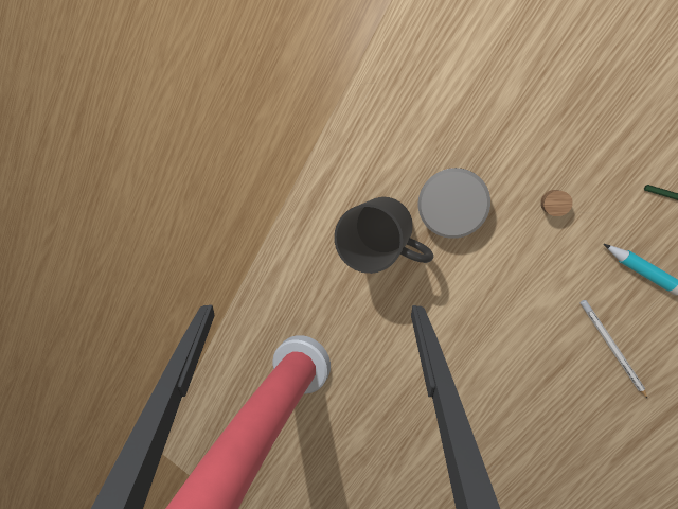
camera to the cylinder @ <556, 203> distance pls Roughly 46.1 centimeters from the viewpoint.
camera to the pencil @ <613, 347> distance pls Roughly 48.9 centimeters from the viewpoint.
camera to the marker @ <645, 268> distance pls Roughly 45.4 centimeters from the viewpoint.
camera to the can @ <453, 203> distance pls Roughly 47.9 centimeters from the viewpoint.
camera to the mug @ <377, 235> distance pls Roughly 54.6 centimeters from the viewpoint.
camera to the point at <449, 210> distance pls Roughly 48.2 centimeters from the viewpoint.
